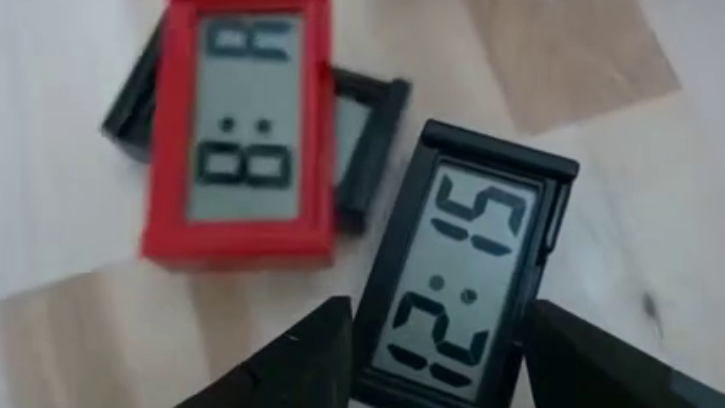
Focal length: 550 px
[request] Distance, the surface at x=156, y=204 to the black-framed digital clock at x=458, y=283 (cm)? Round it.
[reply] 6 centimetres.
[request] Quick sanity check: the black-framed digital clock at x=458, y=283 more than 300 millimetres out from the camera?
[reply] Nope.
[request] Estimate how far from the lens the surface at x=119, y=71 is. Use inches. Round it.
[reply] 6 inches.
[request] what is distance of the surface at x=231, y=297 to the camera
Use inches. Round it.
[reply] 5 inches.
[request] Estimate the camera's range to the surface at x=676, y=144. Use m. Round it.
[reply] 0.13 metres.
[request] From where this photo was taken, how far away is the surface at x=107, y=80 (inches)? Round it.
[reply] 6 inches.
